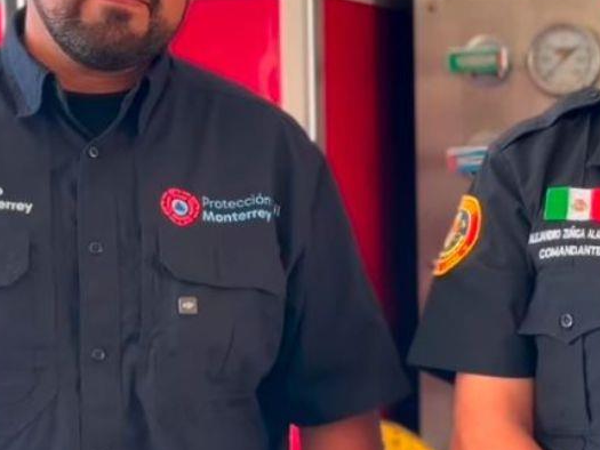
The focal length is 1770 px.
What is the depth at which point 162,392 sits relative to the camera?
6.84 ft

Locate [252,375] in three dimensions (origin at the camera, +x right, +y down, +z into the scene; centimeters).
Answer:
(-6, 18, 215)

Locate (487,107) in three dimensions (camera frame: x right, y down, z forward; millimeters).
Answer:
(340, -213, 3202)

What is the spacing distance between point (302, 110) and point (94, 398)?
0.85 meters

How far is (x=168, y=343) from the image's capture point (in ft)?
6.88

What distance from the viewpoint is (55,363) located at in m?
2.08

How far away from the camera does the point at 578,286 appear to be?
2.16 metres

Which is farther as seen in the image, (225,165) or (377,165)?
(377,165)

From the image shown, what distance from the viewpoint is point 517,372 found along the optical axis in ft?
7.24

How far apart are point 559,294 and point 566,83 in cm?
106

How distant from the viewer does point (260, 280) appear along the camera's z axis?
2.14m

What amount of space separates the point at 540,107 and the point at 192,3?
2.34ft

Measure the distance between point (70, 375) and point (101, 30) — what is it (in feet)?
1.33

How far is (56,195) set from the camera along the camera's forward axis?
2137mm

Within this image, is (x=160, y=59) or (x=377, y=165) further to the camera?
(x=377, y=165)

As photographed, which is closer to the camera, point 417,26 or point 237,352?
point 237,352

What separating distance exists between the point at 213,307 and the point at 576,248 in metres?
0.46

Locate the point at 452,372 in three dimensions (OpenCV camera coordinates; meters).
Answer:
(0.19, 0.19, 2.24)

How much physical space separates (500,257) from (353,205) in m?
0.88

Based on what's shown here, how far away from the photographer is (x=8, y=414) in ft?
6.78

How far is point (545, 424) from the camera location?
2.19 m
